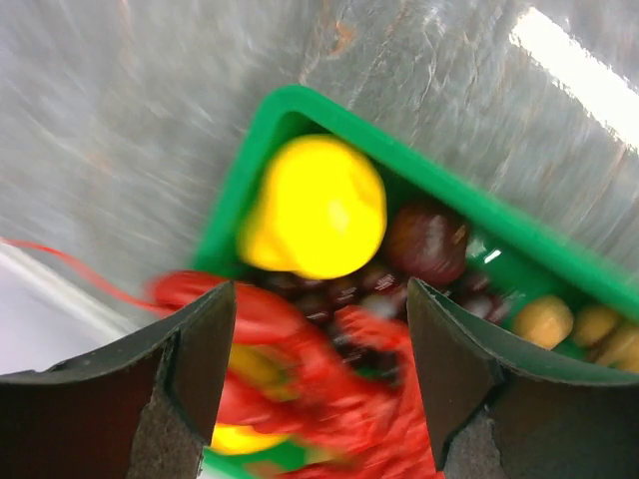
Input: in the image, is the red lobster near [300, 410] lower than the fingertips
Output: Yes.
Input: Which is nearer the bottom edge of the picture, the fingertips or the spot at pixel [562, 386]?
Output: The spot at pixel [562, 386] is nearer the bottom of the picture than the fingertips.
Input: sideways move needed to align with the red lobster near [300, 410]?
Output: Best guess: 1.2 cm to the left.
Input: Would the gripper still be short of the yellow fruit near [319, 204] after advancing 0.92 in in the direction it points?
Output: yes
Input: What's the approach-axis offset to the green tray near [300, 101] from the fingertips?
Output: Estimated 8.2 cm.
